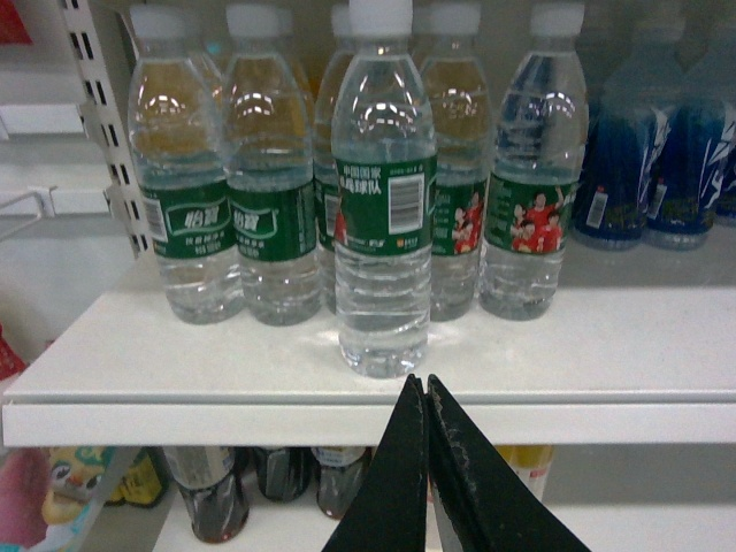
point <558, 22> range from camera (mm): 286
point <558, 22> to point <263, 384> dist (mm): 303
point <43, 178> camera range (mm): 577
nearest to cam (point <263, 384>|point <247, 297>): point <263, 384>
